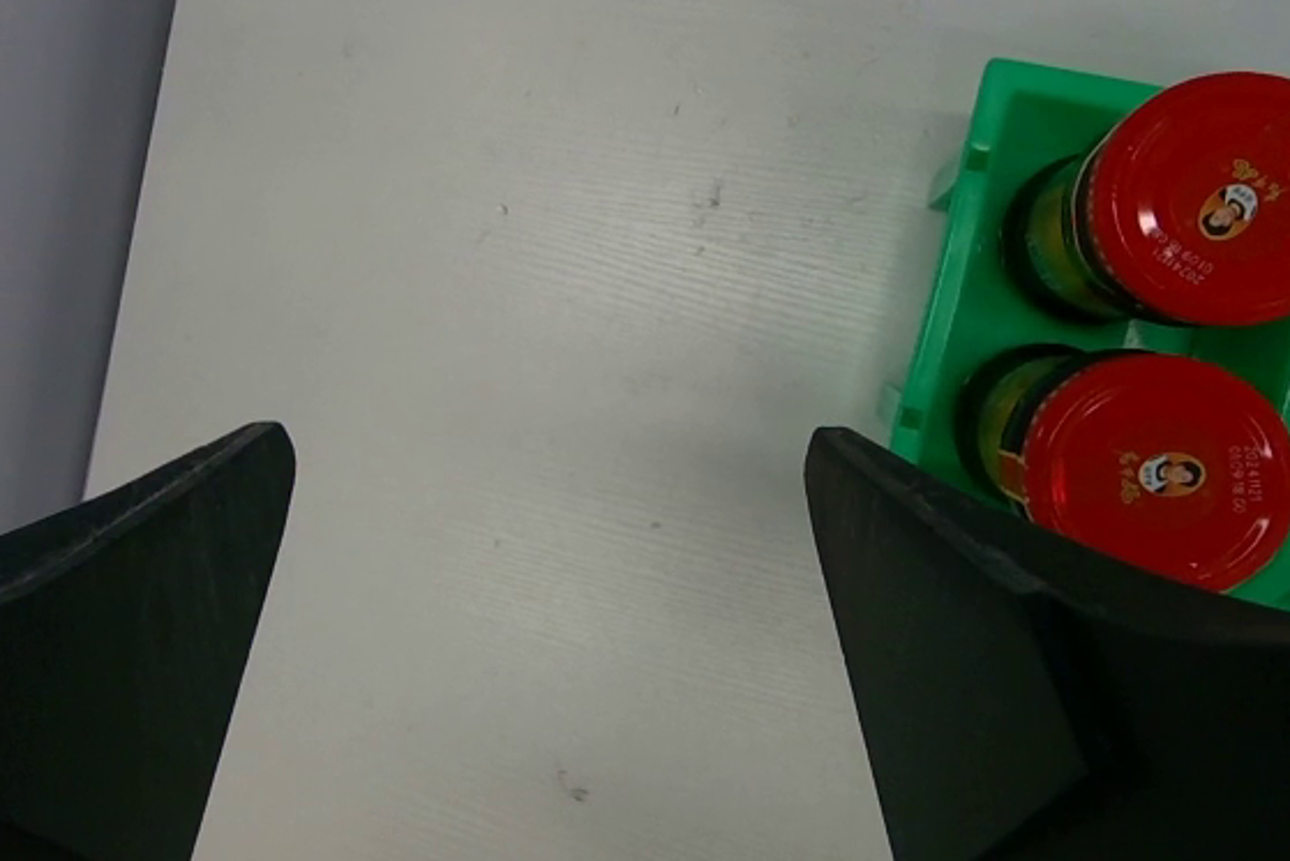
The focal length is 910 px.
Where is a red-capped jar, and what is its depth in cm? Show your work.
Pixel: (1194, 220)
Endpoints: (1166, 88), (1166, 322)
Size in the image = 322 − 88 = 234 px
Real size ≈ 6.1 cm
Depth = focal length × real size ÷ size in the image = 910 × 6.1 ÷ 234 = 23.7 cm
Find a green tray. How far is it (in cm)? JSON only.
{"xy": [1039, 116], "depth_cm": 29.9}
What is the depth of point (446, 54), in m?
0.424
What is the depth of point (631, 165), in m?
0.404
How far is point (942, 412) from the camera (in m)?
0.354
